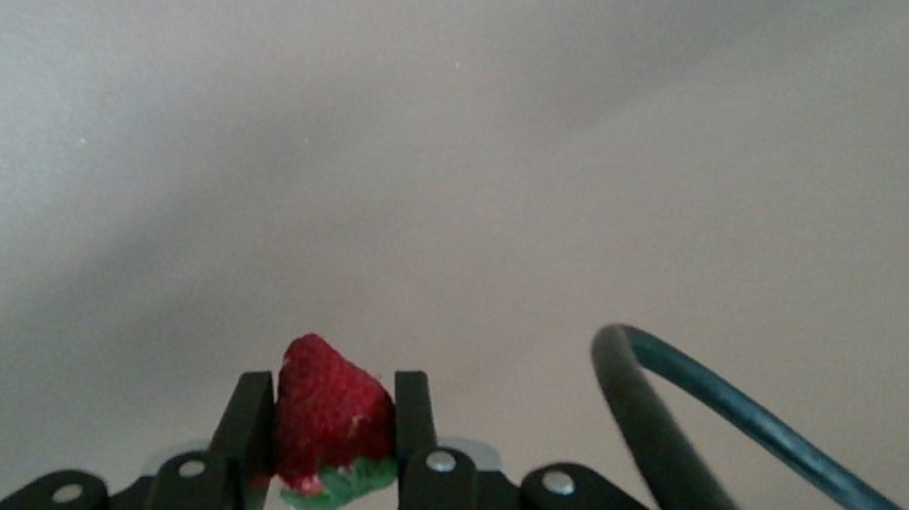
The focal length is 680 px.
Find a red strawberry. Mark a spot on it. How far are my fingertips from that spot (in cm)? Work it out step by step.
Where the fingertips would meet: at (333, 403), depth ≈ 16.4 cm
Red strawberry: at (332, 407), depth ≈ 14.3 cm
Ahead = object depth - fingertip depth = 14.3 - 16.4 = -2.1 cm
Right of the fingertips ≈ 0.1 cm
Down from the fingertips ≈ -0.7 cm
Straight-line distance = √(ahead² + right² + down²) = √((-2.1)² + 0.1² + (-0.7)²) = 2.2 cm
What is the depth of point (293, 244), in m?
0.346
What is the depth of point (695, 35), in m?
0.315
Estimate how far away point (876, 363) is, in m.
0.369
